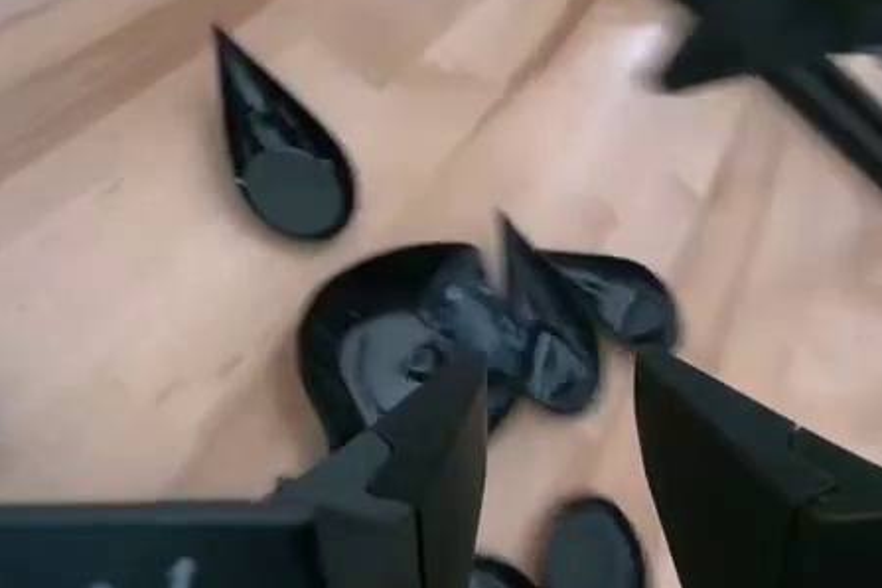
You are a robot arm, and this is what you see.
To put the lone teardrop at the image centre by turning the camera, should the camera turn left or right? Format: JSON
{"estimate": "left"}
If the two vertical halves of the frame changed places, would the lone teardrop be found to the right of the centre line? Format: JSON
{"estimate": "yes"}
